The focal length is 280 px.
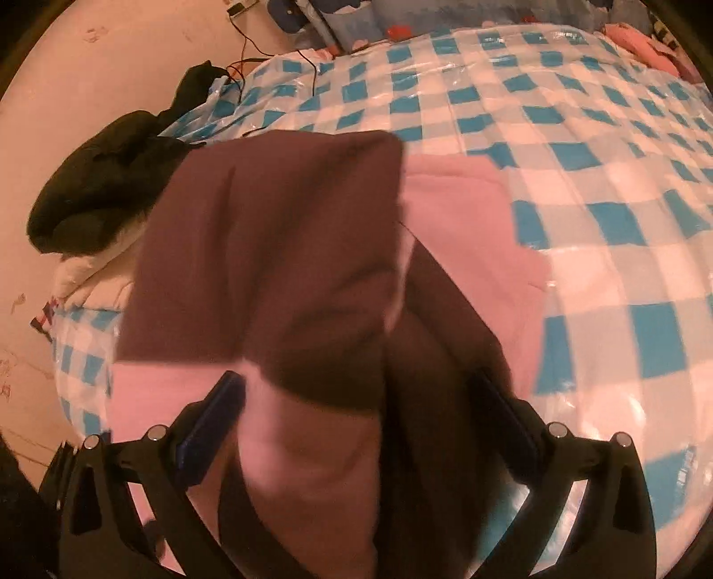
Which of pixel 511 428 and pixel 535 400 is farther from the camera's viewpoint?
pixel 535 400

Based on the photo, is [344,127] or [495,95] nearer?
[495,95]

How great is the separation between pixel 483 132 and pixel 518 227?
0.621ft

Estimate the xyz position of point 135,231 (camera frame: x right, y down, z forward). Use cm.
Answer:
(-40.7, -12.2, 37.2)

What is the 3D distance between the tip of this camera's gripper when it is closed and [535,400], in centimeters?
11.9

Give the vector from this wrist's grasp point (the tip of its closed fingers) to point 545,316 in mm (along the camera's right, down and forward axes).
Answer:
(136, -23, 37)

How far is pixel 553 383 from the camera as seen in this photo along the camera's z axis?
141 millimetres

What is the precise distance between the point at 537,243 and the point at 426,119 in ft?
0.967

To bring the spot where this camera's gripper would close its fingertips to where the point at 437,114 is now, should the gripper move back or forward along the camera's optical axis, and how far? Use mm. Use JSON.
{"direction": "forward", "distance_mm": 231}

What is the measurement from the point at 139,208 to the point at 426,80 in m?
0.599

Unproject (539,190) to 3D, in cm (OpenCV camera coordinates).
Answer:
(18.5, -10.9, 21.8)

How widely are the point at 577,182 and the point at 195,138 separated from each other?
2.490 ft

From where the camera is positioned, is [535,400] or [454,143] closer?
[535,400]

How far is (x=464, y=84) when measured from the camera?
14.71 inches

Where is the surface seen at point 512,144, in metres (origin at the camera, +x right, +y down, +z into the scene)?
(0.195, -0.192, 0.263)

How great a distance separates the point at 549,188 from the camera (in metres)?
0.214

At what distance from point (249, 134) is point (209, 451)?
0.679 meters

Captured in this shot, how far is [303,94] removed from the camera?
0.568m

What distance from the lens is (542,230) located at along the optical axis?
0.198 metres

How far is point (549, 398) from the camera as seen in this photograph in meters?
0.137

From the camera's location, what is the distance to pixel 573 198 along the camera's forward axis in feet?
0.650

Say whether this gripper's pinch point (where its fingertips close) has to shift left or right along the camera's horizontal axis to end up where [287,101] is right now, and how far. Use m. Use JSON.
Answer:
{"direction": "left", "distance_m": 0.180}

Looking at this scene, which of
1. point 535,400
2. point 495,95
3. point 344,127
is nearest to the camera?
point 535,400

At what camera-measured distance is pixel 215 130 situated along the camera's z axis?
1.729ft

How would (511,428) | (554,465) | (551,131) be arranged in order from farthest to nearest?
(551,131) → (511,428) → (554,465)

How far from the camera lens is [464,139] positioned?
0.305 metres

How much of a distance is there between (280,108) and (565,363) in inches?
29.37
